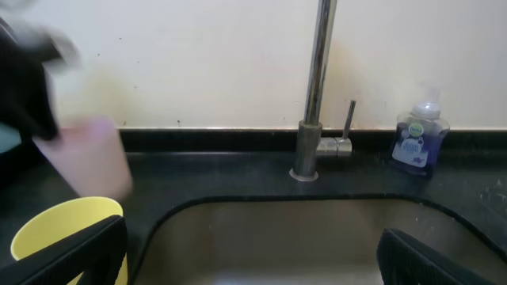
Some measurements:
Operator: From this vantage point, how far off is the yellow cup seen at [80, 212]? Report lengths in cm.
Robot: 24.8
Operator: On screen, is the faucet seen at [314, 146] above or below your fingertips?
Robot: Above.
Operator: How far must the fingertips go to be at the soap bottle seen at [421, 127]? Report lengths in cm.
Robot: 38.2
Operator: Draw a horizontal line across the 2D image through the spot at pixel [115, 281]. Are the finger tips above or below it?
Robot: Above.
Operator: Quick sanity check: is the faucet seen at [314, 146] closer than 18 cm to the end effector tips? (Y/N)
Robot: N.
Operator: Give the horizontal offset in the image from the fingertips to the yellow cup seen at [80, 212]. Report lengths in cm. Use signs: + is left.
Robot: 17.4
